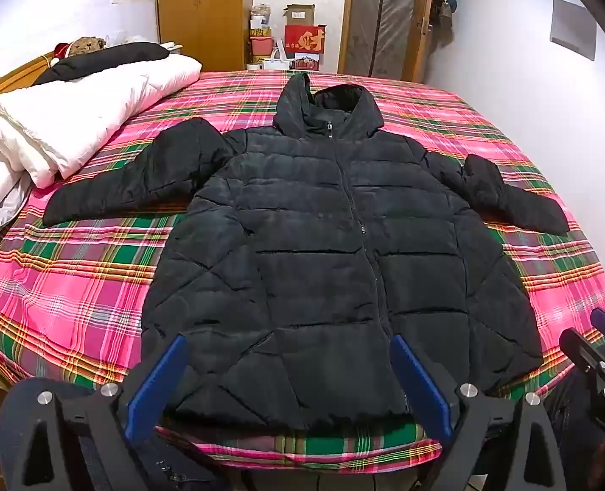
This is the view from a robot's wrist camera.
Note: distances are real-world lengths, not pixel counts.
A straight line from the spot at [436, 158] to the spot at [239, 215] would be 42.3cm long.
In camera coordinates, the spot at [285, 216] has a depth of 33.1cm.
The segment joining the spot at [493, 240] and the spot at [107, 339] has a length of 55.2cm.
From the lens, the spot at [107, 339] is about 22.5cm away.
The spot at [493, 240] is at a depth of 33.5cm.
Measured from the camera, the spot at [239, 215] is 32.5cm away.
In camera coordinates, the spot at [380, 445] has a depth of 19.0cm.
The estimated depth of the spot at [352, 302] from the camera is 26.3cm.
